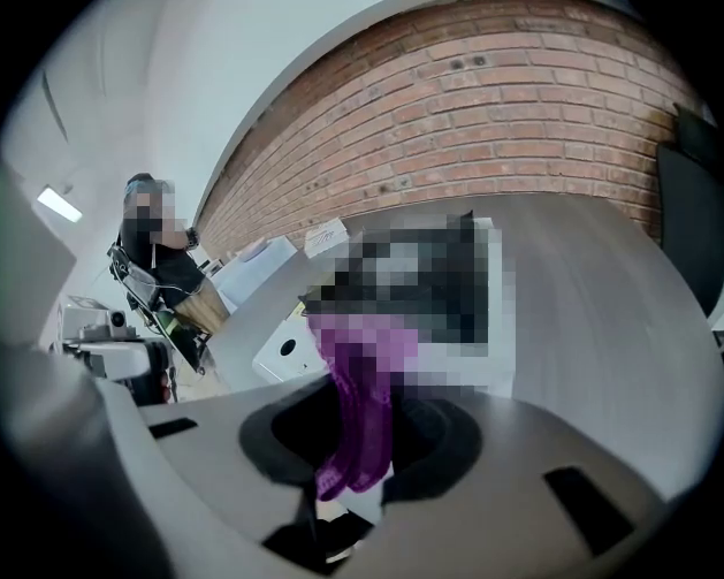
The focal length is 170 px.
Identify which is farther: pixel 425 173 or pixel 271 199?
pixel 271 199

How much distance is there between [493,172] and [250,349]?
883 mm

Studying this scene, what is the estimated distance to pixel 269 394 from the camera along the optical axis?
22.9 cm

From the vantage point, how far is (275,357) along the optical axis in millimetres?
186

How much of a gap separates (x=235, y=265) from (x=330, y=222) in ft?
3.27

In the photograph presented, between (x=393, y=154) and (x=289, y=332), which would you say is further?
(x=393, y=154)

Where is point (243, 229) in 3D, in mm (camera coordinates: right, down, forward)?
(-1176, -592, 1468)

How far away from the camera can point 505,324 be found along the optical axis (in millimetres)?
190

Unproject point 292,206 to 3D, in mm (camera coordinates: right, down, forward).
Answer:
(-428, -513, 969)

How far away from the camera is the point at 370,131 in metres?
0.52

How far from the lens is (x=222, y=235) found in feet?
6.05

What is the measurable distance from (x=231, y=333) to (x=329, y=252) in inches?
15.87

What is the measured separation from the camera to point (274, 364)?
178 millimetres

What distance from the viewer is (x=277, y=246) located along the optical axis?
3.800ft

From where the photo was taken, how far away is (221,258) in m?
2.56

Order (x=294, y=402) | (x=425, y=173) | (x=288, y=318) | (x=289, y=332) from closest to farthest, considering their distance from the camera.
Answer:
(x=294, y=402), (x=289, y=332), (x=288, y=318), (x=425, y=173)

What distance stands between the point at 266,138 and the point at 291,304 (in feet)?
3.13
